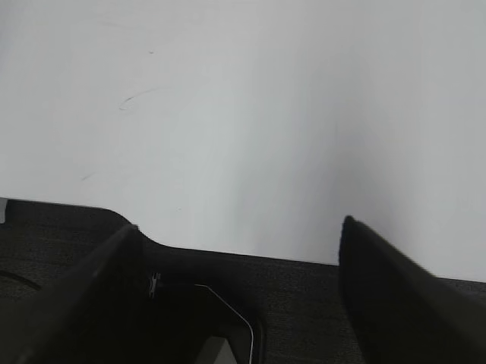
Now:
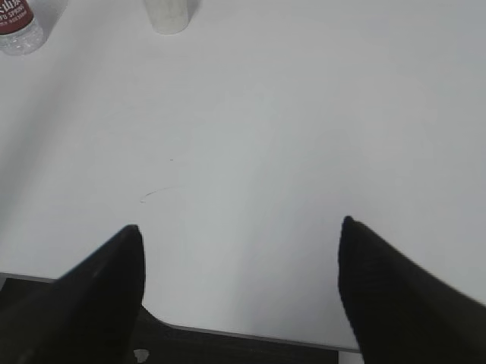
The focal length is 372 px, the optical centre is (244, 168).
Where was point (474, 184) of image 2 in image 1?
out of view
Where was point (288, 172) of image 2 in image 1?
[298, 65]
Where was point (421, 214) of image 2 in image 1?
[459, 115]
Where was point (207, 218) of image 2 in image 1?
[201, 128]
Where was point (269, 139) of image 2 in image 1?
[274, 19]
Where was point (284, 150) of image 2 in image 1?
[293, 34]
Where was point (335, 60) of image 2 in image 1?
out of view
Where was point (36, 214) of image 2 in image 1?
[4, 126]
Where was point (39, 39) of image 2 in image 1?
out of view
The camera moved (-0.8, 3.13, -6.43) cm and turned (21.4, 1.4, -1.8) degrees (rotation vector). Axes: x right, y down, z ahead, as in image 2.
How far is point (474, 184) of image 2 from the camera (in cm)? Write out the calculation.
Same point in image 1: out of view, so can't triangulate
Depth by eye ≈ 37.5 cm
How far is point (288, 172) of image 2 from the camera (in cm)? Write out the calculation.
Same point in image 1: (298, 65)
Lens distortion: small
With the camera's turn undone = (298, 65) rotated by (-21.4, -1.4, 1.8) degrees = (288, 208)
Disparity in y = 208 - 172 = 36 px
Pixels from centre = 208 - 168 = 40 px
Depth = (focal length · move down - pixels from centre · move ahead) / disparity = (372 · 3.13 - 40 · (-6.43)) / 36 = (1164.36 - (-257.2)) / 36 = 1421.56 / 36 = 39.5 cm
